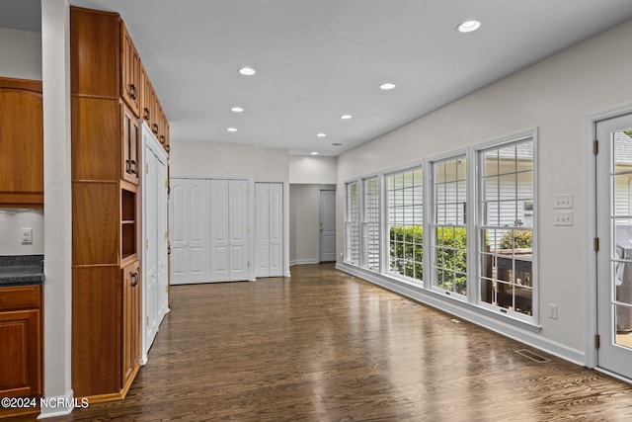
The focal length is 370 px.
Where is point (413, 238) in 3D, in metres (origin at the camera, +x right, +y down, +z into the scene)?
(1.56, 0.44, 5.96)

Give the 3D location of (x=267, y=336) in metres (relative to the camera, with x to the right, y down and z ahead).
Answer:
(-0.52, 1.33, 3.95)

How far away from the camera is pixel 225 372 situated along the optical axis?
3070 millimetres

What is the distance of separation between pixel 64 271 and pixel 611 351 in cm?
408

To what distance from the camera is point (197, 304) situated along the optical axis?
535cm

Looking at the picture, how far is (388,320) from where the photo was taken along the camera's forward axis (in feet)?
14.8

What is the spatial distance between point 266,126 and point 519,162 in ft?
12.1

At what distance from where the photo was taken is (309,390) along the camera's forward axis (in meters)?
2.73

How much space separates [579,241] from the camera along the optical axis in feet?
10.5

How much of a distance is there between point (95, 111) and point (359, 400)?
107 inches

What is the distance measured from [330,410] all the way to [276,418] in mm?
352

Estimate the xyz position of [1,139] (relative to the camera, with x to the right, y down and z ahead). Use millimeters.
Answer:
(-2200, -497, 2602)

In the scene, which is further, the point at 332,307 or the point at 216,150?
the point at 216,150

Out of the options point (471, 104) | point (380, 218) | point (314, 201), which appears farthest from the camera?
point (314, 201)

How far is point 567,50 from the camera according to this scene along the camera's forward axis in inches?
127

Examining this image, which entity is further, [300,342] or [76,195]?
[300,342]

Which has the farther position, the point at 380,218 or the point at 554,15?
the point at 380,218

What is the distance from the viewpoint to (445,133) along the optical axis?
16.0 ft

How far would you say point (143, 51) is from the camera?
3.25 metres

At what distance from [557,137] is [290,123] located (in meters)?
3.57

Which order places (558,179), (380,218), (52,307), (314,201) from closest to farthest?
(52,307) < (558,179) < (380,218) < (314,201)

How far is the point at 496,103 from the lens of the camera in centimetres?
404

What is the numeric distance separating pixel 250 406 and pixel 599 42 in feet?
12.6
